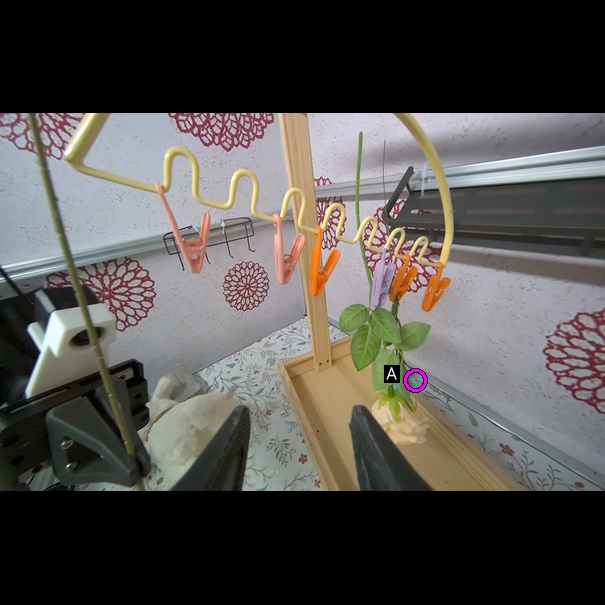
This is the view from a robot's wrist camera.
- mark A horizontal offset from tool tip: 16.6cm to the right
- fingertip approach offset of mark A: 16.3cm
